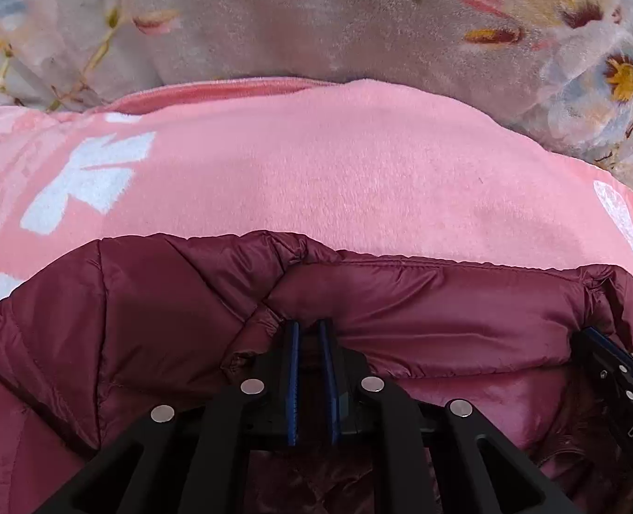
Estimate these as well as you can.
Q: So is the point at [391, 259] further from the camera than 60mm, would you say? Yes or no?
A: Yes.
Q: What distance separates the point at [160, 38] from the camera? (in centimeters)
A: About 15cm from the camera.
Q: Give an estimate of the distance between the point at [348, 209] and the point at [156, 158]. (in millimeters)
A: About 124mm apart.
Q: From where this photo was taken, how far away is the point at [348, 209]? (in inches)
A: 6in, roughly.
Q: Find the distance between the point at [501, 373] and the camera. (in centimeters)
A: It's roughly 10cm from the lens.
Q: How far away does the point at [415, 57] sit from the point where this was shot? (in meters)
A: Around 0.18m.
